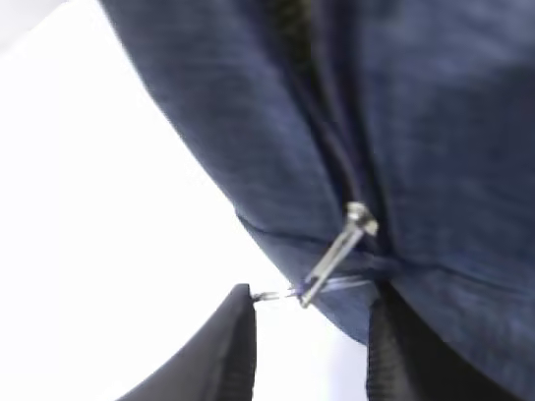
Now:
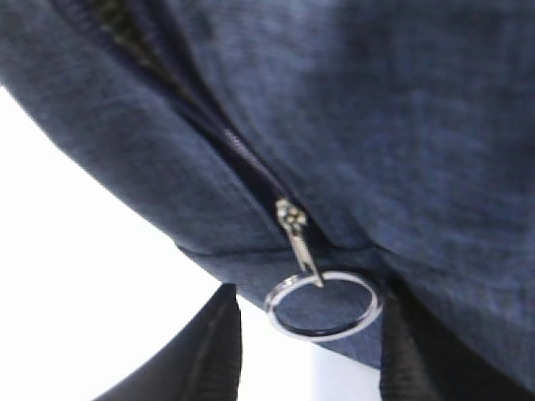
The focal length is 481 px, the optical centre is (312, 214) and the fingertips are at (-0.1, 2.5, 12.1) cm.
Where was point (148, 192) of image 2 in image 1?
[226, 158]
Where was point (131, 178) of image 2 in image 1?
[214, 141]
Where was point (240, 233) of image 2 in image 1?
[305, 220]
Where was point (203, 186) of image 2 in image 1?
[282, 165]
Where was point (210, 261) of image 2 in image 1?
[266, 239]
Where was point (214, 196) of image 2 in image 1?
[291, 177]
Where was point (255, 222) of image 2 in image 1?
[323, 213]
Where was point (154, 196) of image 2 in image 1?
[231, 164]
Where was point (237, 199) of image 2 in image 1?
[313, 185]
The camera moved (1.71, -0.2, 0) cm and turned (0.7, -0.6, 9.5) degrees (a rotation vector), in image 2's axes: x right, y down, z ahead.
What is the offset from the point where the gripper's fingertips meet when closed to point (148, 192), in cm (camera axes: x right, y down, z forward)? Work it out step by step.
Same point in image 1: (226, 158)
Lens distortion: small
Without the rotation = (226, 158) rotated by (-0.7, 0.6, -9.5) degrees = (224, 179)
Parallax in x = 224 − 148 = 76 px
Pixels from centre = 224 − 312 = -88 px
Depth = (focal length × move right − pixels from centre × move ahead) / parallax = (481 × 1.71 − (-88) × 0) / 76 = (822.51 − 0) / 76 = 822.51 / 76 = 10.8 cm
Right of the camera = (x − centre x) × depth / focal length = (148 − 312) × 10.8 / 481 = -3.7 cm
Down from the camera = (y − centre y) × depth / focal length = (192 − 214) × 10.8 / 481 = -0.5 cm
Offset = (right, down, depth) − fingertips = (-3.7, -0.5, 10.8) − (-0.1, 2.5, 12.1) = (-3.6, -3.0, -1.3) cm
Between the fingers? no
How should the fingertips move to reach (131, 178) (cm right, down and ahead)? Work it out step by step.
Same point in image 1: (214, 141)
Lens distortion: small
Without the rotation = (214, 141) rotated by (-0.7, 0.6, -9.5) degrees = (209, 164)
Parallax in x = 209 − 131 = 78 px
Pixels from centre = 209 − 312 = -103 px
Depth = (focal length × move right − pixels from centre × move ahead) / parallax = (481 × 1.71 − (-103) × 0) / 78 = (822.51 − 0) / 78 = 822.51 / 78 = 10.5 cm
Right of the camera = (x − centre x) × depth / focal length = (131 − 312) × 10.5 / 481 = -4.0 cm
Down from the camera = (y − centre y) × depth / focal length = (178 − 214) × 10.5 / 481 = -0.8 cm
Offset = (right, down, depth) − fingertips = (-4.0, -0.8, 10.5) − (-0.1, 2.5, 12.1) = (-3.9, -3.3, -1.6) cm
Between the fingers? no
